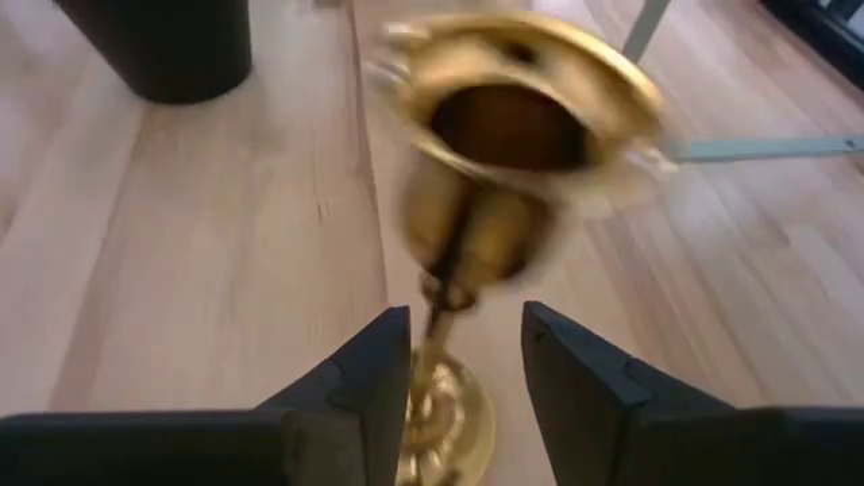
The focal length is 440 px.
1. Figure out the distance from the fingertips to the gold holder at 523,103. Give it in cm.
5.6
